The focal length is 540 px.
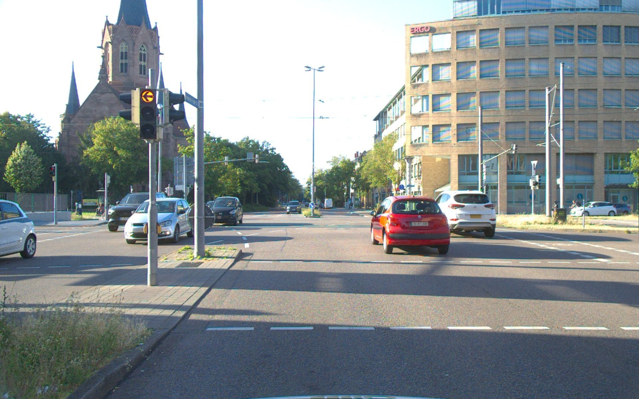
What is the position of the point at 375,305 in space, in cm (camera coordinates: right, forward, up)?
(72, 760, -147)

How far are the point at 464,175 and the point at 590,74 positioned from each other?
59.3ft

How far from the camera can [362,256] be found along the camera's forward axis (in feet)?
44.2

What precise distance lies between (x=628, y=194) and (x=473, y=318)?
65841 mm

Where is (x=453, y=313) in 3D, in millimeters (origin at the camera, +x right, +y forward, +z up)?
(1699, 7097, -1470)

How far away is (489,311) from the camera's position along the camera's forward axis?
285 inches

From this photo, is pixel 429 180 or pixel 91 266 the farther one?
pixel 429 180

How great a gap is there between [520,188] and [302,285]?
193 feet

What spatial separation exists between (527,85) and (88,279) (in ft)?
200

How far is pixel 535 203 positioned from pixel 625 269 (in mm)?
54886

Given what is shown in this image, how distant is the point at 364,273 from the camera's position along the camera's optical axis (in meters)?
10.7

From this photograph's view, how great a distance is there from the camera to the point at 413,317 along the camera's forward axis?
6920mm

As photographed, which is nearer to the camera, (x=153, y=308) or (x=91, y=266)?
(x=153, y=308)

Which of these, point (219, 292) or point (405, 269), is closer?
point (219, 292)

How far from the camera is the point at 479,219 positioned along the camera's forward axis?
1860cm

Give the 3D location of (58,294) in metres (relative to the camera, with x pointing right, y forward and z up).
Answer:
(-4.32, 8.72, -1.51)

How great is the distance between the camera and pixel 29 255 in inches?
573

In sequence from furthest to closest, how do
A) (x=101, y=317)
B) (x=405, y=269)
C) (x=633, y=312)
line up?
(x=405, y=269) > (x=633, y=312) > (x=101, y=317)

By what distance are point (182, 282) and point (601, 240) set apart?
14.7 meters

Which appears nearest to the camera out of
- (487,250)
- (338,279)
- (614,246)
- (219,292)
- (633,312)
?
(633,312)

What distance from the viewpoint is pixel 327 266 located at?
11.5 meters

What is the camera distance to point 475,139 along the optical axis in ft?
210

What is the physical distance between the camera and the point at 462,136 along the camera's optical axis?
6423 cm
